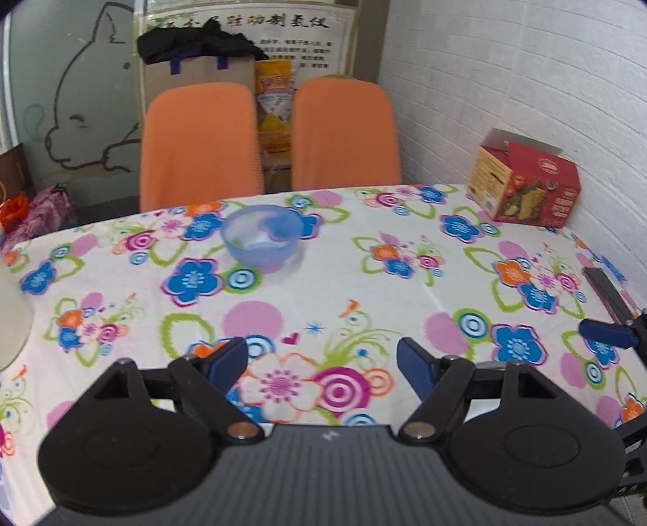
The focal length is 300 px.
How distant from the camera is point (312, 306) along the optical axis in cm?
32.4

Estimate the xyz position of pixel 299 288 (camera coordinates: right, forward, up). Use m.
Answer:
(-0.039, 0.342, -0.023)

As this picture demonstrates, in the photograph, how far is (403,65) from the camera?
1014 mm

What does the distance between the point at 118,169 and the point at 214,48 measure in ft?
2.51

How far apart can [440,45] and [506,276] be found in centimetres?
88.7

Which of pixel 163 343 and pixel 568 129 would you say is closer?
pixel 163 343

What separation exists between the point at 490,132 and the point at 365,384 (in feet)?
1.70

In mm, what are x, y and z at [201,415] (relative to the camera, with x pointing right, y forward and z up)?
(-34, 66, -38)

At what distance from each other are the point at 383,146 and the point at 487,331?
2.631 feet

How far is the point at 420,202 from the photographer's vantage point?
0.53 meters

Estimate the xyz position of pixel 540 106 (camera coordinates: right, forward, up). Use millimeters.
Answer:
(511, 533, 401)

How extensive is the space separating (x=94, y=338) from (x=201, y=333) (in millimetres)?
133

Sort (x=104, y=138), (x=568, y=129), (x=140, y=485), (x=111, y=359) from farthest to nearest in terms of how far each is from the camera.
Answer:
(x=104, y=138) > (x=568, y=129) > (x=111, y=359) > (x=140, y=485)

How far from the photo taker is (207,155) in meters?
0.76

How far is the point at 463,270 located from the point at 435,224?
11.1 cm

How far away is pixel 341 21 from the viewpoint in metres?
0.98

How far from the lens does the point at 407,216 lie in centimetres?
48.8

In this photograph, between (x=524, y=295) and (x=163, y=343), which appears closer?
(x=163, y=343)

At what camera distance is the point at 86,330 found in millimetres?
250

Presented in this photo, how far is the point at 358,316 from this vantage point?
0.32 m

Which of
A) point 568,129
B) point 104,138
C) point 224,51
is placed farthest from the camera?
point 104,138

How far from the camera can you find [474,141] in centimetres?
78.6
